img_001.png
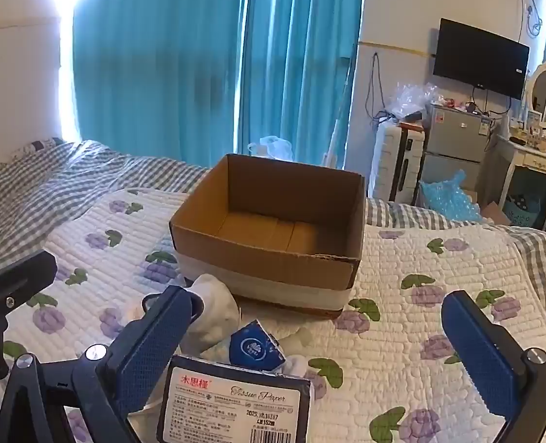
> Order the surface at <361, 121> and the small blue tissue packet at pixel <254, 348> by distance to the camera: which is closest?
the small blue tissue packet at pixel <254, 348>
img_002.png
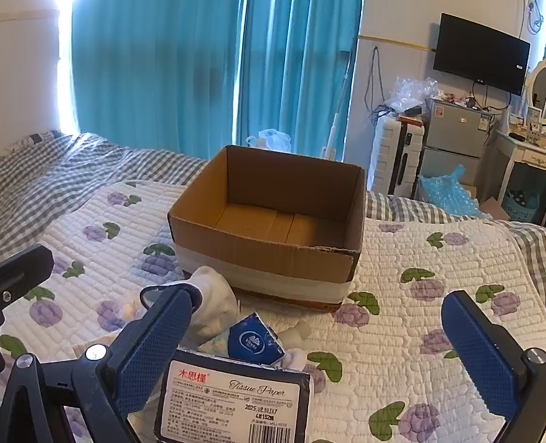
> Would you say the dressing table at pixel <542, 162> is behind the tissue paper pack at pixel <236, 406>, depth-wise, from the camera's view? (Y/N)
Y
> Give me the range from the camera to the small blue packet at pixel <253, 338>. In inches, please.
10.6 inches
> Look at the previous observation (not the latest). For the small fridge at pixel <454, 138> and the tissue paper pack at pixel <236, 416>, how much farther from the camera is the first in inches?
52.5 inches
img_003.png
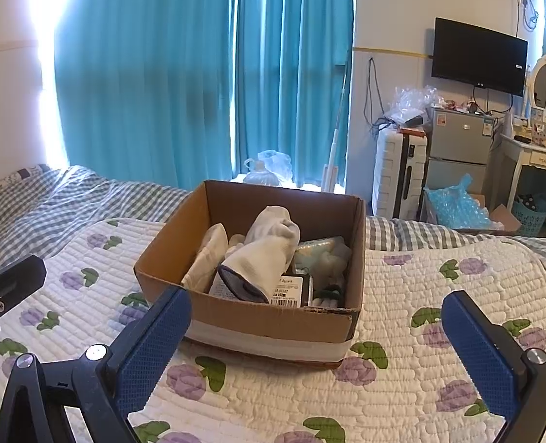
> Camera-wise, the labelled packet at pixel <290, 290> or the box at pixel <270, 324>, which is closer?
the box
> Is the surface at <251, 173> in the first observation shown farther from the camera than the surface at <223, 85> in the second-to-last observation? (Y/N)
N
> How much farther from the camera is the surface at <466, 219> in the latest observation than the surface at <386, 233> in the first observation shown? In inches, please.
28.9 inches
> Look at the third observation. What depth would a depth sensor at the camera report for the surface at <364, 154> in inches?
80.8 inches
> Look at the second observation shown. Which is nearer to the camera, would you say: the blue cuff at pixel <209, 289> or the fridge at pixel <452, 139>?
the blue cuff
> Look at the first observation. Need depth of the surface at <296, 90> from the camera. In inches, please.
84.0 inches
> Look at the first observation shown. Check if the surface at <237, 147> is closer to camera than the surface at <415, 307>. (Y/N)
N
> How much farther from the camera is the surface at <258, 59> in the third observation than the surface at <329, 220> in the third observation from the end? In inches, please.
60.6 inches
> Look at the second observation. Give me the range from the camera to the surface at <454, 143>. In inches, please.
60.7 inches
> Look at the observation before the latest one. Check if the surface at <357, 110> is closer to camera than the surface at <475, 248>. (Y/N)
N
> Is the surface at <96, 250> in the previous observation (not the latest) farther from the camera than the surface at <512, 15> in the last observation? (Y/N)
N
